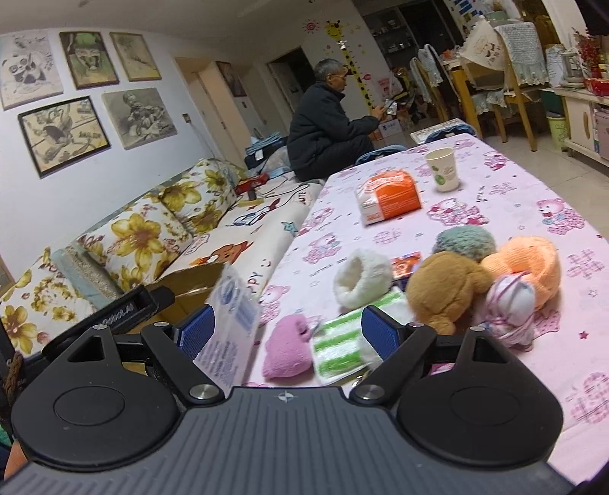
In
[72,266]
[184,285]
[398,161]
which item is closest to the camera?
[184,285]

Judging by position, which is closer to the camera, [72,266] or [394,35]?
[72,266]

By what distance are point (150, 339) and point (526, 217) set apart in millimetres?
387

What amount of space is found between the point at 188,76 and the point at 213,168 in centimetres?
145.8

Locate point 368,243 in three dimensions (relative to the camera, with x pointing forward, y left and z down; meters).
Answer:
(0.407, -0.117, 0.003)

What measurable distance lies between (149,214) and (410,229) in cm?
101.8

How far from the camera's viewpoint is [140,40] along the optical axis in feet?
4.794

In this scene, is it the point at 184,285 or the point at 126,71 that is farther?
the point at 126,71

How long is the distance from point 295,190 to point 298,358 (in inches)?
43.53

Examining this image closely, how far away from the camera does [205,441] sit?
40 mm

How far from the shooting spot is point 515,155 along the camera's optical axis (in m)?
1.169

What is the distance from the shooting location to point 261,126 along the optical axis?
9.244 feet

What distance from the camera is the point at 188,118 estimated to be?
1.799 metres

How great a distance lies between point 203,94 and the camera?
7.921 ft

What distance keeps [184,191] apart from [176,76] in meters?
1.142

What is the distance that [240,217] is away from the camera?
50.55 inches

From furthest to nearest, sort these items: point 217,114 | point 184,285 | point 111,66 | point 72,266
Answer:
point 217,114 > point 111,66 > point 72,266 > point 184,285

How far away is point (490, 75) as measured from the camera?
111.1cm

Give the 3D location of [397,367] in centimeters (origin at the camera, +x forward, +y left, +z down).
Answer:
(6.5, -2.8, 3.3)

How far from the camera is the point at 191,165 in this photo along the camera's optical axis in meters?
1.732

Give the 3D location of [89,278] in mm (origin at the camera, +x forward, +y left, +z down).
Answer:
(871, 750, 140)

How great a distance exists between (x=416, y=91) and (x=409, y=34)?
1.051 meters

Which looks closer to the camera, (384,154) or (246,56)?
(384,154)
